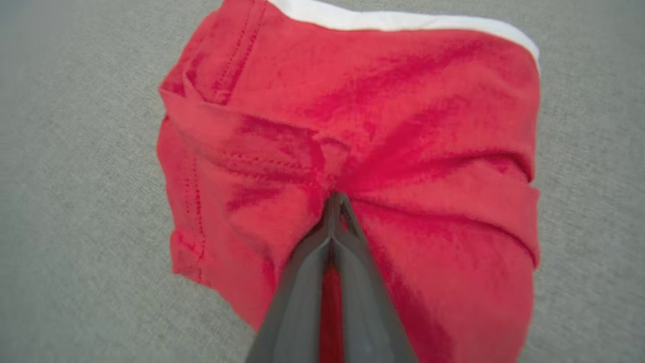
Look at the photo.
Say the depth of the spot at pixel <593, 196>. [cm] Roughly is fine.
Roughly 12 centimeters.
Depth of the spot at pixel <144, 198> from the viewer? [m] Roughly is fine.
The camera is 0.15 meters from the spot at pixel <144, 198>.
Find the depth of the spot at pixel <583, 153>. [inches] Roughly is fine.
Estimated at 5 inches.
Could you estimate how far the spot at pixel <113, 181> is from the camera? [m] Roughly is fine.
Estimated at 0.16 meters.
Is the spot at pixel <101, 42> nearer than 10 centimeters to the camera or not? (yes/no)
no
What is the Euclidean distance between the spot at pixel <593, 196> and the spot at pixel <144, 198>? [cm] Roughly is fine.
Close to 24 centimeters.
